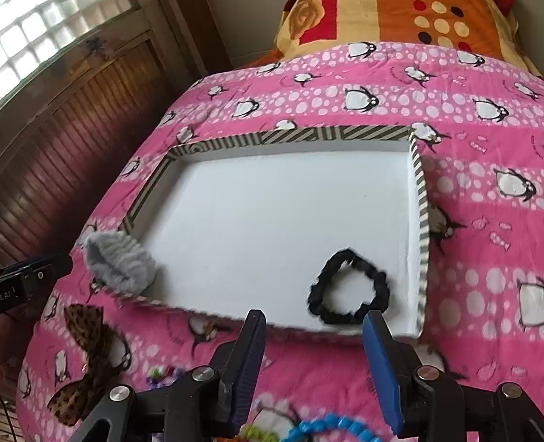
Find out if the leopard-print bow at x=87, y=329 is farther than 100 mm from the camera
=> yes
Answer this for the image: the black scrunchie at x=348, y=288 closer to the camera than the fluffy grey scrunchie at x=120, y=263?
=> yes
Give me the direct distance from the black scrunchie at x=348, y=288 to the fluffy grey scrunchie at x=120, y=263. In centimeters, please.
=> Around 21.7 cm.
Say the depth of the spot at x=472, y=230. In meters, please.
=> Somewhere near 0.217 m.
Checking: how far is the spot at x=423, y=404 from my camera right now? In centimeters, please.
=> 5.8 cm, roughly.
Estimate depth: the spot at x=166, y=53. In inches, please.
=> About 26.4 in from the camera.
